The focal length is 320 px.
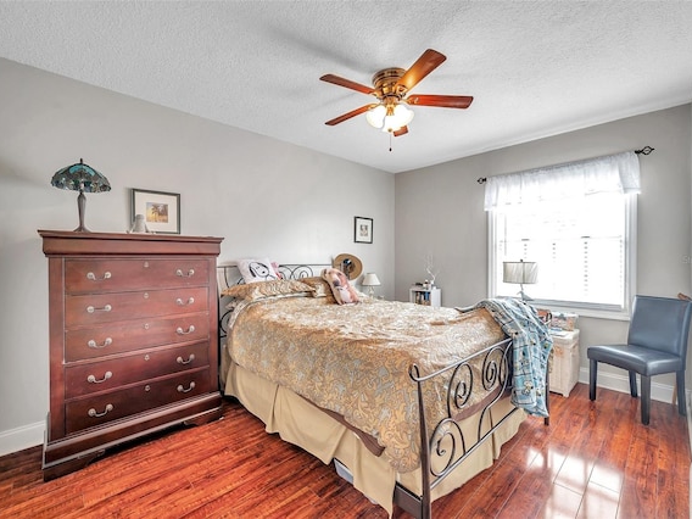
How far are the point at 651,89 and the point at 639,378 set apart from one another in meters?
2.70

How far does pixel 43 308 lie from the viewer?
2.31m

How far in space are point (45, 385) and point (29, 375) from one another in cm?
13

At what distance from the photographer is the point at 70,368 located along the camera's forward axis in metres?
1.94

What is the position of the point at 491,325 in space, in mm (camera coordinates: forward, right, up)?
(2167, 972, -445)

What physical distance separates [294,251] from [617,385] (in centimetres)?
368

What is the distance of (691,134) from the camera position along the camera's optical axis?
2.92m

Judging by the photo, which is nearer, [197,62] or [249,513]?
[249,513]

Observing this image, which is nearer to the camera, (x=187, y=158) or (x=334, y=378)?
(x=334, y=378)

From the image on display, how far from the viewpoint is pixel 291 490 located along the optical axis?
180 cm

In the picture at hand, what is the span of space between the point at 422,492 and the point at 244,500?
38.6 inches

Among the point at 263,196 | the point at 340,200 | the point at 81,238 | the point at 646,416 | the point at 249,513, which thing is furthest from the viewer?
the point at 340,200

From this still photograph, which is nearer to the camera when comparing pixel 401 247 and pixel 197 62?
pixel 197 62

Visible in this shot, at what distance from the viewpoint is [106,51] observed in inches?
84.2

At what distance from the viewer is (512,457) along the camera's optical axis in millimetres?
2138

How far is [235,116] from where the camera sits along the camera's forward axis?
10.4ft

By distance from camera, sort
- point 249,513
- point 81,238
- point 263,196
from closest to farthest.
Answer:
1. point 249,513
2. point 81,238
3. point 263,196

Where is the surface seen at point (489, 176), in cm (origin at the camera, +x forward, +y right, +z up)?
(422, 186, 109)

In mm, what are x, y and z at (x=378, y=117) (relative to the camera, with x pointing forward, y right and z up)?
(2356, 234, 1047)

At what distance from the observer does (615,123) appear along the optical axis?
10.9 feet

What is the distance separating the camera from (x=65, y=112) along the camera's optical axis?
2.41 metres

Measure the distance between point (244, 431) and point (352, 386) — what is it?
4.29ft

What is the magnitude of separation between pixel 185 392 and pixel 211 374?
0.72 ft
